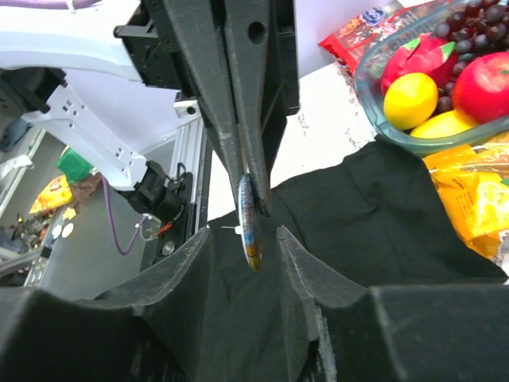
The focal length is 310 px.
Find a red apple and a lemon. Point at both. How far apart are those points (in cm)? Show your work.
Red apple: pixel (481, 87), depth ~ 34.2 cm
Lemon: pixel (410, 99), depth ~ 40.5 cm
Offset in the image plane ~ 4.8 cm
Depth offset = 40.5 - 34.2 = 6.3 cm
Straight-line distance = sqrt(offset in the image plane**2 + depth offset**2) = sqrt(4.8**2 + 6.3**2) = 7.9 cm
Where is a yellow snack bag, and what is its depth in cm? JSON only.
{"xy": [57, 194], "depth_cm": 94.0}
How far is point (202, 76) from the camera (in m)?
0.14
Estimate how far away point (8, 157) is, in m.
2.21
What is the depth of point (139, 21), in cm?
26.3
